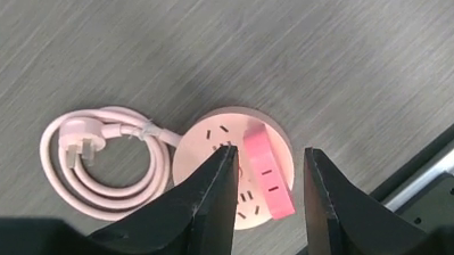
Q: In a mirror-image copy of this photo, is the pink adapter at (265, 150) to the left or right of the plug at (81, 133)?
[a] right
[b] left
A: [b] left
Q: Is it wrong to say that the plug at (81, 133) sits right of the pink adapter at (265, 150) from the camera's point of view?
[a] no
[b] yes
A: [b] yes
